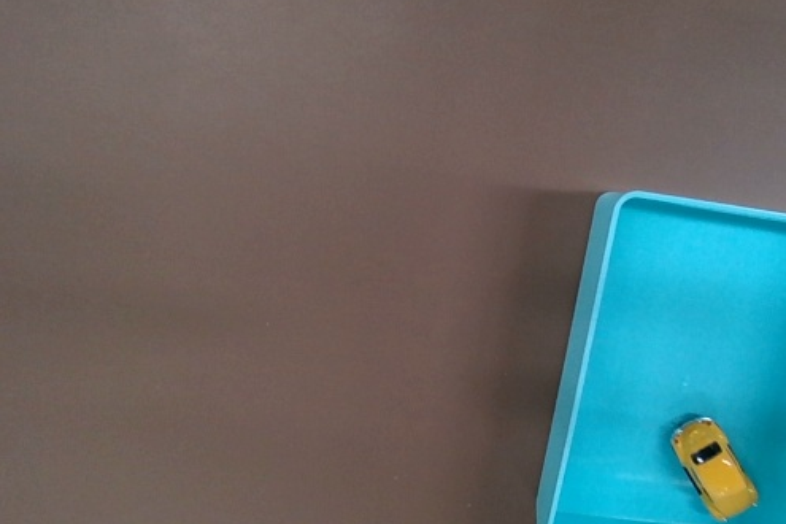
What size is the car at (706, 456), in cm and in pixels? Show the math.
Physical span ≈ 9.6 cm
Opposite edges: (687, 421), (739, 514)
Span in pixels = √((739 - 687)² + (514 - 421)²) = 107 px
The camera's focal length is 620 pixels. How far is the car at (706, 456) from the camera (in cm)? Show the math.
Distance = focal length × physical span / span in pixels = 620 × 9.6 / 107 = 55.6 cm
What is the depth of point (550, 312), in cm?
52.0
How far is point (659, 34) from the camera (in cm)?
45.9
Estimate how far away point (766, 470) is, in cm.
57.0
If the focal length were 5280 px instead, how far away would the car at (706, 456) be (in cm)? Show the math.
Distance = focal length × physical span / span in pixels = 5280 × 9.6 / 107 = 473.7 cm
